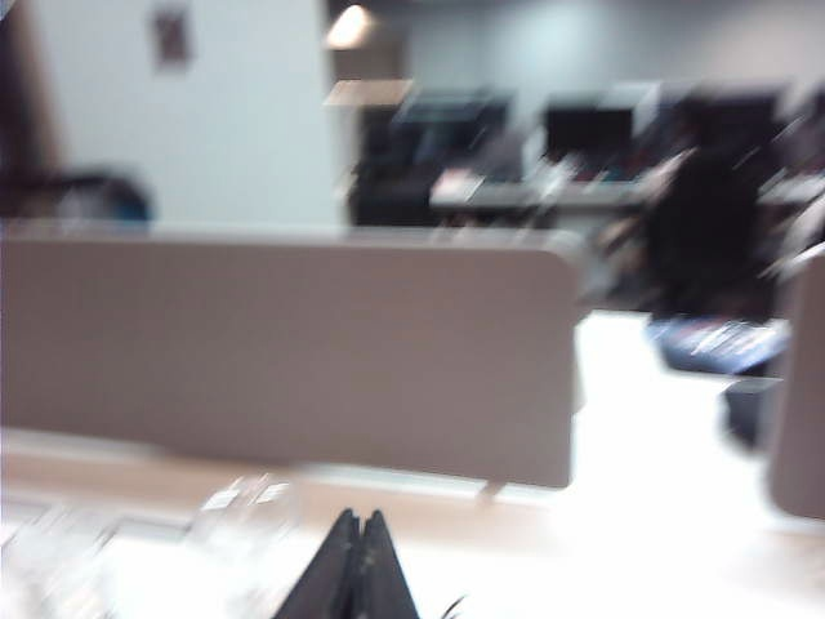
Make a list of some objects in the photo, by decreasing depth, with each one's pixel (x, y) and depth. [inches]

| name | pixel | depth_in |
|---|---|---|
| ceiling light | [352, 26] | 168.9 |
| black computer monitor | [449, 124] | 154.1 |
| black computer monitor | [571, 129] | 148.2 |
| white desk | [572, 196] | 146.0 |
| black office chair | [404, 201] | 121.3 |
| black office chair | [701, 232] | 108.8 |
| black computer monitor | [745, 120] | 107.1 |
| white desk | [661, 515] | 28.0 |
| gray desk divider panel | [404, 351] | 25.8 |
| clear plastic cup | [54, 562] | 25.7 |
| clear plastic cup | [244, 526] | 19.3 |

